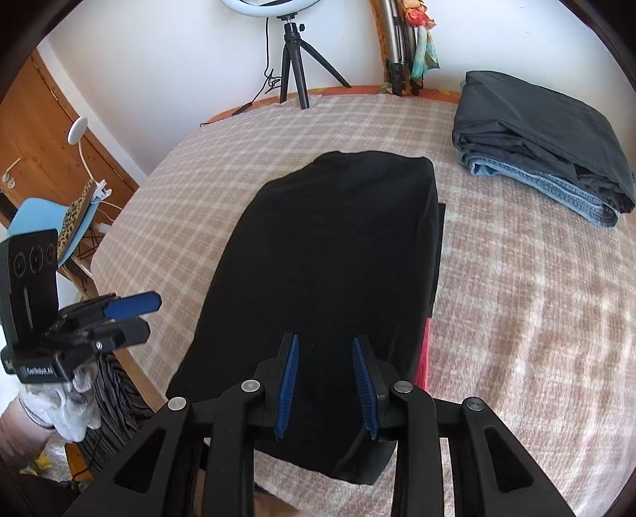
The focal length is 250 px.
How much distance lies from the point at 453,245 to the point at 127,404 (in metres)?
0.518

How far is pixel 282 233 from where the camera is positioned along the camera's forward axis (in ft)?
0.689

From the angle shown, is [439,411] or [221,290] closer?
[439,411]

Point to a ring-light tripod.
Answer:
[297, 67]

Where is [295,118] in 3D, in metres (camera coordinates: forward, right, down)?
(0.389, -0.045, -0.292)

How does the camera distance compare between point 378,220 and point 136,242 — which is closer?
point 378,220

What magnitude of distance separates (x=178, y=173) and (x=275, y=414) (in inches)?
21.82

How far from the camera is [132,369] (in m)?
0.223

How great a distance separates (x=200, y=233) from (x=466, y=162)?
333mm

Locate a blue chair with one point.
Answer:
(37, 215)

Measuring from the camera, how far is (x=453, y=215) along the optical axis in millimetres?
200

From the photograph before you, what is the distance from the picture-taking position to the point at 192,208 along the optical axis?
1.095 ft

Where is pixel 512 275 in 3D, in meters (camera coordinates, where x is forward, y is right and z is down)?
(0.158, 0.160, 0.000)

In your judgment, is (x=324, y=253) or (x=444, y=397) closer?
(x=444, y=397)

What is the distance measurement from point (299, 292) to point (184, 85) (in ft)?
2.977

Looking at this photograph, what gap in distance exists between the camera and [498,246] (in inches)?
6.82

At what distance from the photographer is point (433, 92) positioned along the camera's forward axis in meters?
0.339

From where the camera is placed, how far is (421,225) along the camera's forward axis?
0.169 m

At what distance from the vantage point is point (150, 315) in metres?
0.253
